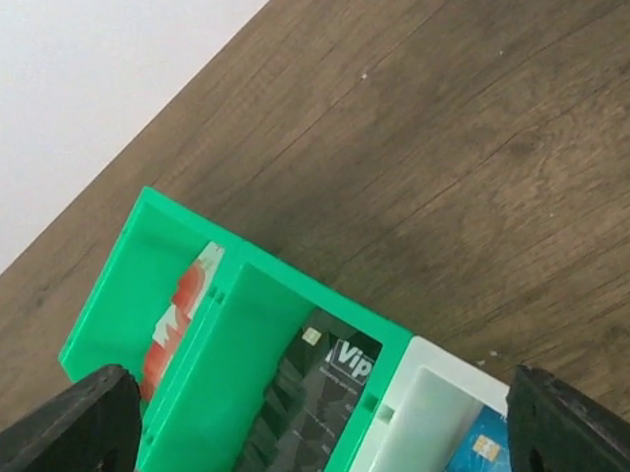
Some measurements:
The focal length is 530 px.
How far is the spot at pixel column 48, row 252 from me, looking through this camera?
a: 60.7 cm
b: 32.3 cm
a

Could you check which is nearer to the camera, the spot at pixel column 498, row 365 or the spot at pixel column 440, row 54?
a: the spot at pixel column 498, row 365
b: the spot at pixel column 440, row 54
a

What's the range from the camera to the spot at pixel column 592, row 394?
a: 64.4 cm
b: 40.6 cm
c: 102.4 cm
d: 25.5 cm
d

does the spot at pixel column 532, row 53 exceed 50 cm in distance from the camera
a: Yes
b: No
b

